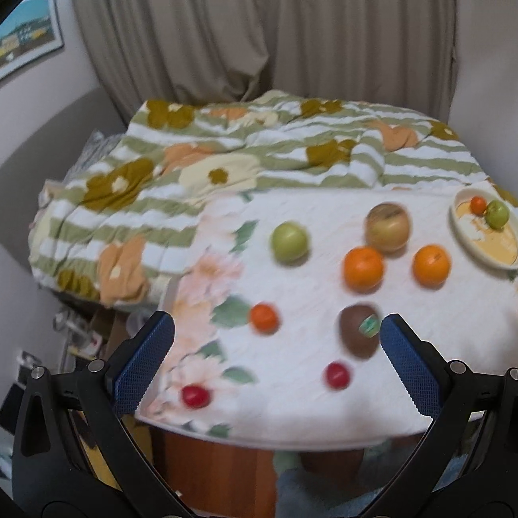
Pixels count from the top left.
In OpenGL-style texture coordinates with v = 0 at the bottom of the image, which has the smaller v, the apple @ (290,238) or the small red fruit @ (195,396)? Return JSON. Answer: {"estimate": "the small red fruit"}
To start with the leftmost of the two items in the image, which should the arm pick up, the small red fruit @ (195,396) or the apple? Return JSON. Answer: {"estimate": "the small red fruit"}
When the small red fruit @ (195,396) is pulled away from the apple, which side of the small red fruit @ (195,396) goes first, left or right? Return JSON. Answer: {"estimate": "left"}
